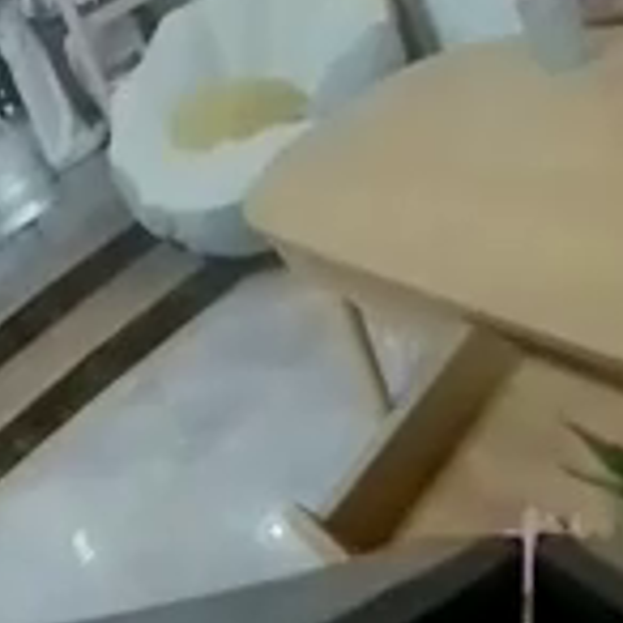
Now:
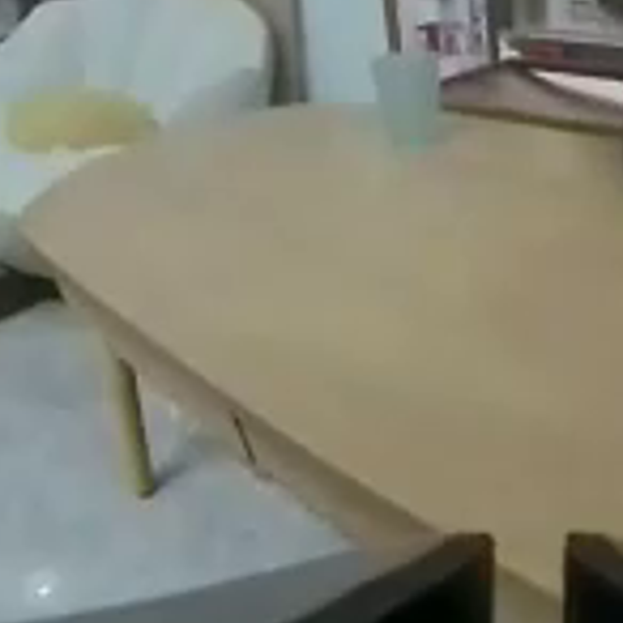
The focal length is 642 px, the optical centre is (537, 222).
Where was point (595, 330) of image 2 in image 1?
out of view
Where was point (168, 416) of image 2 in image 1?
[393, 351]
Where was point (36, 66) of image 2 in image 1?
[179, 72]
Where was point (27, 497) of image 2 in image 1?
[285, 447]
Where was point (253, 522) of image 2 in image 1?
hidden
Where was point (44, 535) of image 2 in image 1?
[309, 475]
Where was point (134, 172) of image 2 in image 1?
[324, 149]
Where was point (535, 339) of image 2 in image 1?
out of view
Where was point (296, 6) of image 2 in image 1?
out of view
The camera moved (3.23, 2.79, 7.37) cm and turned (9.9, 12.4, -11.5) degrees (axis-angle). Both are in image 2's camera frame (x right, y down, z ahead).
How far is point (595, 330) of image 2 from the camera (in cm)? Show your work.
In image 1: out of view, so can't triangulate
Depth by eye ≈ 38.7 cm
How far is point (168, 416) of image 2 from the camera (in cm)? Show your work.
In image 1: (393, 351)
Lens distortion: too large to triangulate
Depth by eye ≈ 96.0 cm
